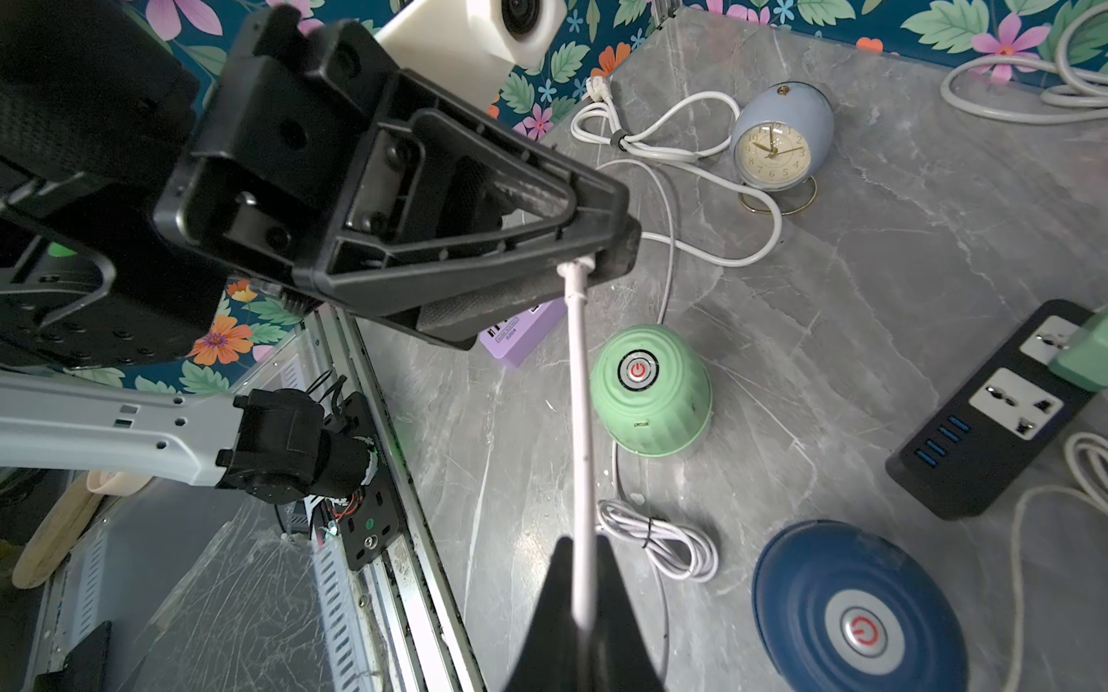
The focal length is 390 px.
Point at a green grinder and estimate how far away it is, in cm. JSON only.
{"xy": [648, 383], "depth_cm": 26.6}
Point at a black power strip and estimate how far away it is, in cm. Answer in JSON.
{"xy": [1013, 405], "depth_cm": 25.1}
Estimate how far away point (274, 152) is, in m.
0.100
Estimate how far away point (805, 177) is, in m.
0.369
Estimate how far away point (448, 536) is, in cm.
39.6
